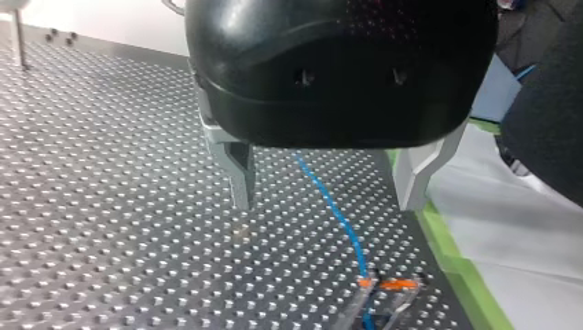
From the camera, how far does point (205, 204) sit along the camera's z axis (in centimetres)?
47.0

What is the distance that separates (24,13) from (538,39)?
1.177 meters

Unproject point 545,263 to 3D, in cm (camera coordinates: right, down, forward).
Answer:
(33.6, 11.5, 56.6)

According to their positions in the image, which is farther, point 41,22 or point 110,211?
point 41,22

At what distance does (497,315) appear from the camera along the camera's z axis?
17.85 inches

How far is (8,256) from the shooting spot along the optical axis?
1.155 feet

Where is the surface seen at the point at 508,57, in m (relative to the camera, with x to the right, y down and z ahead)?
(0.608, -0.348, 1.205)

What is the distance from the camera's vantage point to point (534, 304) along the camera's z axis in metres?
0.487

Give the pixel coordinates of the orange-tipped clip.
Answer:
(384, 283)

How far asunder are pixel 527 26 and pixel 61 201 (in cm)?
121.3

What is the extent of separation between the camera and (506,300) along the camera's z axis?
478mm

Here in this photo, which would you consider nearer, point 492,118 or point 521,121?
point 521,121

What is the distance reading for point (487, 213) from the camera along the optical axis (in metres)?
0.634

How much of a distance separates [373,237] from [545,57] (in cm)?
60.4

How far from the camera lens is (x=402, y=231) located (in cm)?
52.8

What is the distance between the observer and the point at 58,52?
656 millimetres

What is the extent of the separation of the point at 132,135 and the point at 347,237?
0.300 metres

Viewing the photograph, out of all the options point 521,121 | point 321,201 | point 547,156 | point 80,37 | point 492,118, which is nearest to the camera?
point 321,201
